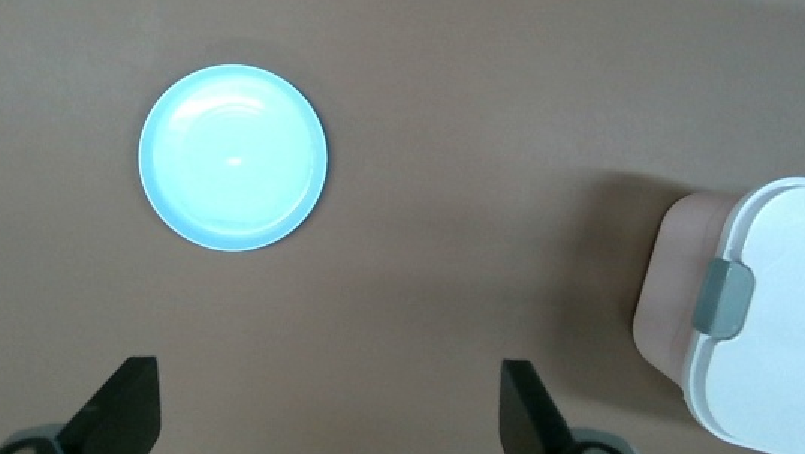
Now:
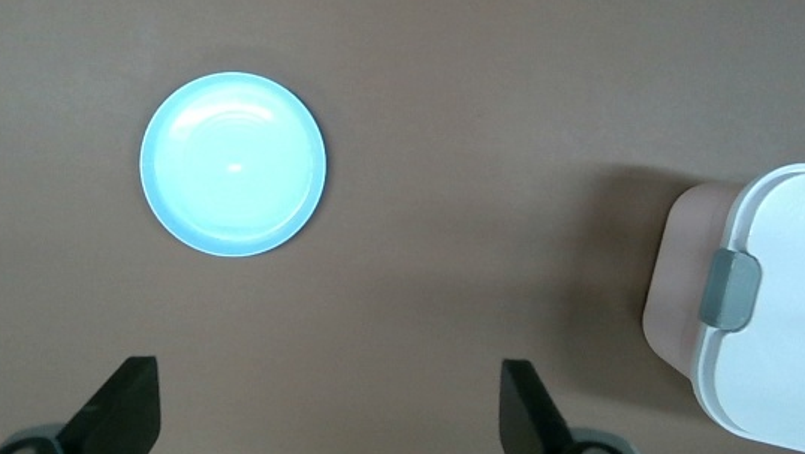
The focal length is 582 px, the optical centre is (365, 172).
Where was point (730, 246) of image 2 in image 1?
[726, 256]
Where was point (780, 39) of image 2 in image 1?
[775, 54]
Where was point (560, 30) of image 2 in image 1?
[563, 36]
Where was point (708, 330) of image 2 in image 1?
[701, 337]
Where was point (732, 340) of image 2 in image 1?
[724, 348]
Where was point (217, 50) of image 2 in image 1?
[221, 41]
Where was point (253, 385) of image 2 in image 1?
[246, 380]
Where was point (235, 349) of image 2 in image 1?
[229, 344]
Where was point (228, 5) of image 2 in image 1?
out of view
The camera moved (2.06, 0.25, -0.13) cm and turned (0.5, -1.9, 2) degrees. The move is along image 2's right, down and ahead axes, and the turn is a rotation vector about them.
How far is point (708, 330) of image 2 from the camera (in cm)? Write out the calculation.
Same point in image 1: (701, 337)
Lens distortion: small
Without the rotation = (701, 337) rotated by (-0.5, 1.9, -2) degrees = (734, 333)
Parallax in x = 734 - 708 = 26 px
Pixels from centre = 734 - 365 = 369 px
Depth = (focal length × move right - pixels from centre × move ahead) / parallax = (582 × 2.06 - 369 × (-0.13)) / 26 = (1198.92 - (-47.97)) / 26 = 1246.89 / 26 = 48.0 cm
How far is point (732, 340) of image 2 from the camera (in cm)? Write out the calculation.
Same point in image 1: (724, 348)
Lens distortion: small
Without the rotation = (724, 348) rotated by (-0.5, 1.9, -2) degrees = (758, 344)
Parallax in x = 758 - 732 = 26 px
Pixels from centre = 758 - 365 = 393 px
Depth = (focal length × move right - pixels from centre × move ahead) / parallax = (582 × 2.06 - 393 × (-0.13)) / 26 = (1198.92 - (-51.09)) / 26 = 1250.01 / 26 = 48.1 cm
